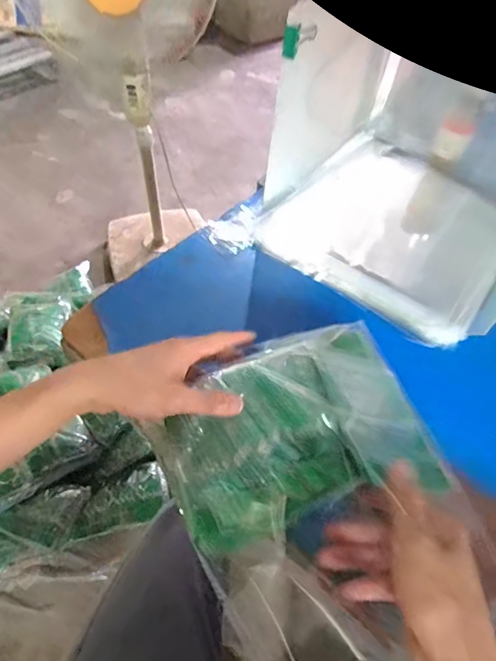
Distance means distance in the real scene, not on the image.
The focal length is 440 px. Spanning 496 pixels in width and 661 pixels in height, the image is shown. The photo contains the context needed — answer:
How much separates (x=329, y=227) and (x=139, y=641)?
0.60 m

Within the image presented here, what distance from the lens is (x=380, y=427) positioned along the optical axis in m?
0.41

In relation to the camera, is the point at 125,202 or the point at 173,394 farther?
the point at 125,202

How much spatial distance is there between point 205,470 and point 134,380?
10.0cm

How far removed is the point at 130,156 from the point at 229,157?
0.53 m

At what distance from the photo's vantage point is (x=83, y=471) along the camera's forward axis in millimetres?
1070

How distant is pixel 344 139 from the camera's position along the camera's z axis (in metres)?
0.76

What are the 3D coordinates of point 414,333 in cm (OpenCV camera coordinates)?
(21.5, 0.4, 56.9)

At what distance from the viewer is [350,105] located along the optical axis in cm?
74.0

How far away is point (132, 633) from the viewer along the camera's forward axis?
0.53 metres

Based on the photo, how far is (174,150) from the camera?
2.02 meters

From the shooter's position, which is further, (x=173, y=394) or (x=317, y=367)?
(x=317, y=367)

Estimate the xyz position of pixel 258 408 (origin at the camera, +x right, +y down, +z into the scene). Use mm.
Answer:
(10, 72, 405)

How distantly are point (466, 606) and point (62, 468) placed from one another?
0.96m

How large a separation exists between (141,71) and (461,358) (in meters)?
1.04

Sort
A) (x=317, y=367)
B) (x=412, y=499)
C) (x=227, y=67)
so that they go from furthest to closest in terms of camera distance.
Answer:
(x=227, y=67) > (x=317, y=367) > (x=412, y=499)

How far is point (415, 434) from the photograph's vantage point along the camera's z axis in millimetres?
429

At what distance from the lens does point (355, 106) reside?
746 mm

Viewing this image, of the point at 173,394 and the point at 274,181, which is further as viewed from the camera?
the point at 274,181

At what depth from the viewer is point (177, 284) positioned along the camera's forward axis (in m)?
0.58

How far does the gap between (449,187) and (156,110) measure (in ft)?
6.40

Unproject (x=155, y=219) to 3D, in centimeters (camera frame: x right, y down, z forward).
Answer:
(-31.5, -37.8, 150.6)

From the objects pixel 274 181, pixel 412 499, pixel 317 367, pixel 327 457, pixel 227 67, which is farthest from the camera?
pixel 227 67
